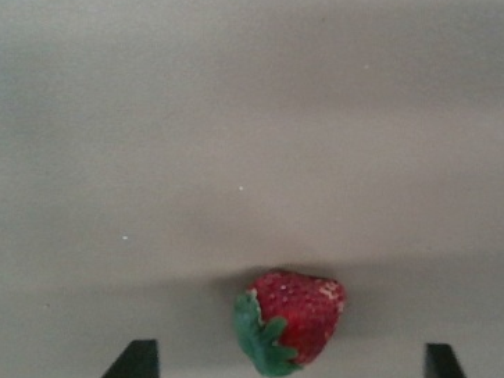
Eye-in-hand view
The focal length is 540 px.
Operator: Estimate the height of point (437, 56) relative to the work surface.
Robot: around 0 millimetres
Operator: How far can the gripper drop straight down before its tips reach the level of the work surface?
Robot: around 27 millimetres
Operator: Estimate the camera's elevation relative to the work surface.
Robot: around 161 millimetres
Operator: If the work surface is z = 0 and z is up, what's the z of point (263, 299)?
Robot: around 16 millimetres
